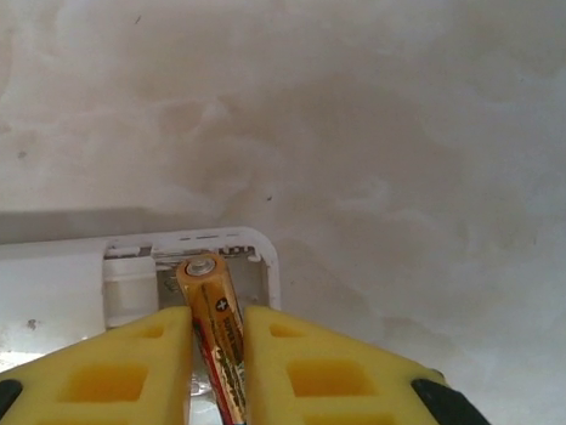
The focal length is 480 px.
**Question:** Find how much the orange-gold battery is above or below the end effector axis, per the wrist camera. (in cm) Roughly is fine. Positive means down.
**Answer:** -1

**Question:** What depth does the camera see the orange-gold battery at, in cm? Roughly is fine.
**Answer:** 9

